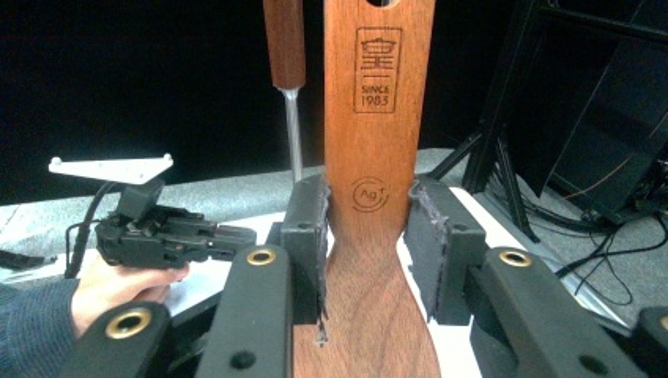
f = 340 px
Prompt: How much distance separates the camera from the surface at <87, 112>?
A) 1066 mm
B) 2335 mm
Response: A

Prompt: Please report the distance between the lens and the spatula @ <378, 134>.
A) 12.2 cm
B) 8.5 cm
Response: B

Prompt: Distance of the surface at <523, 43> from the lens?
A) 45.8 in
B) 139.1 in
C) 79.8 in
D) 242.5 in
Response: A

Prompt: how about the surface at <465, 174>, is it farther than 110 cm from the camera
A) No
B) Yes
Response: B

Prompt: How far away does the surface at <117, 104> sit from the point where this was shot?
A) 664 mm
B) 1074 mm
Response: B

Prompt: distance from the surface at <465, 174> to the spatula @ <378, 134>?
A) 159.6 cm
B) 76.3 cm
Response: A

